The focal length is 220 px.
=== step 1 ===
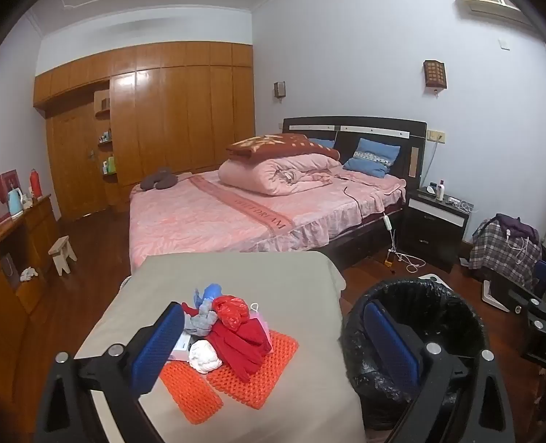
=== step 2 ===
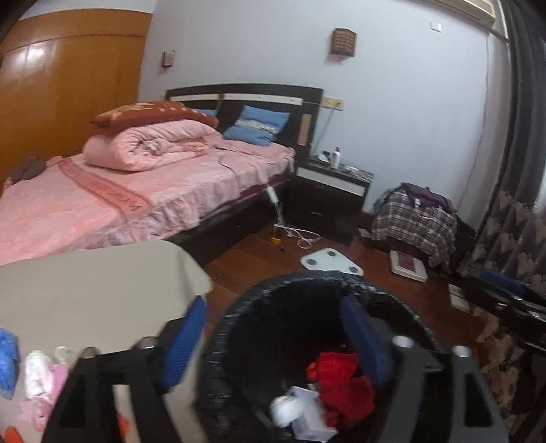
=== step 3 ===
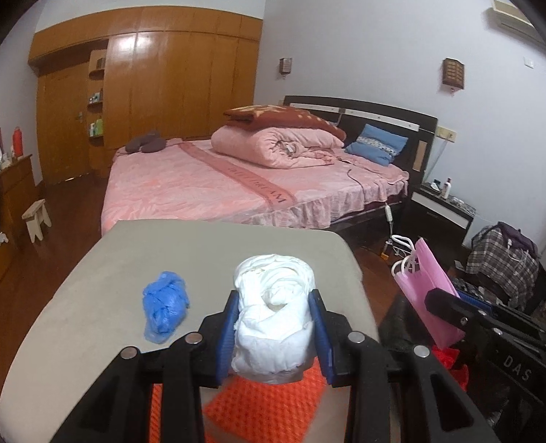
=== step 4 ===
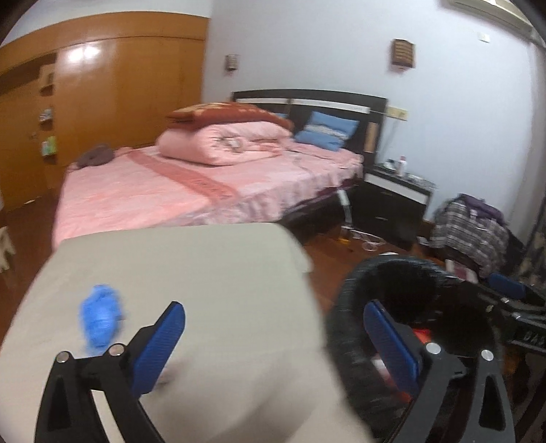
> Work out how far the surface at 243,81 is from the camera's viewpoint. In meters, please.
2.39 meters.
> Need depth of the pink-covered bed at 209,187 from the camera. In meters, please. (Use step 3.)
0.87 meters.
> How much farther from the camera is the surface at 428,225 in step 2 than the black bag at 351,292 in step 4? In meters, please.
0.92 meters.
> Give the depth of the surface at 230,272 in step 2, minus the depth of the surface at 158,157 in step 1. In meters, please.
-1.76 meters.
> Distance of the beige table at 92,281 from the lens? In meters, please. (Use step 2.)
0.27 meters.
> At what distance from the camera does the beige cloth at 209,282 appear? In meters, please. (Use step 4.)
0.33 meters.
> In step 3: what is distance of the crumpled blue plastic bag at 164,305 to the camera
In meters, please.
0.24 meters.
